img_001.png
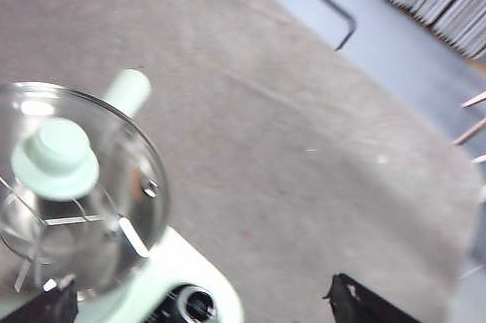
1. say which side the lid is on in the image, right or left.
left
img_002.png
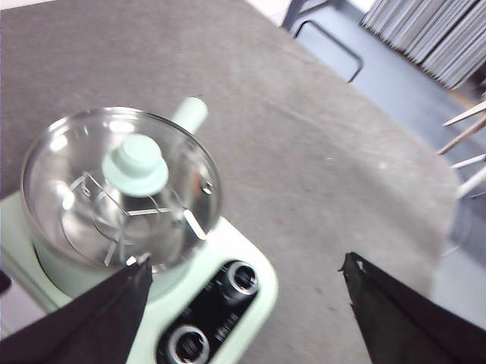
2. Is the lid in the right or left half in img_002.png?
left
